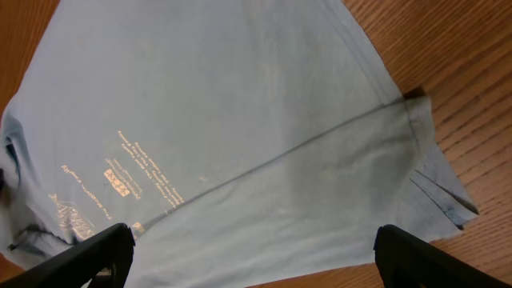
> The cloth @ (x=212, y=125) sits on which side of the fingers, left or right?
My answer: left.
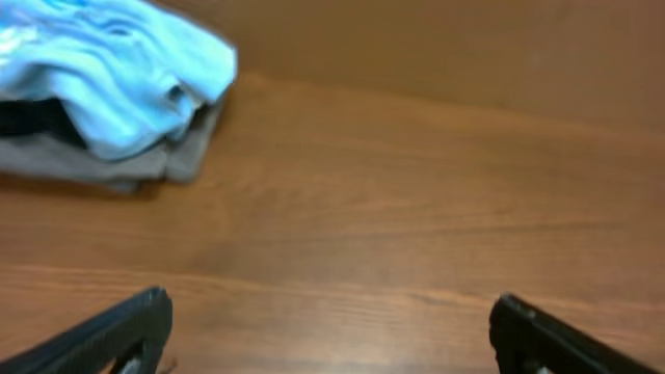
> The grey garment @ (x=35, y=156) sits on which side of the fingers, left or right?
My answer: left.
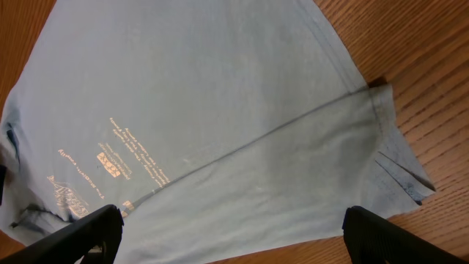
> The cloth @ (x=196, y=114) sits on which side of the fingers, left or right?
My answer: left.
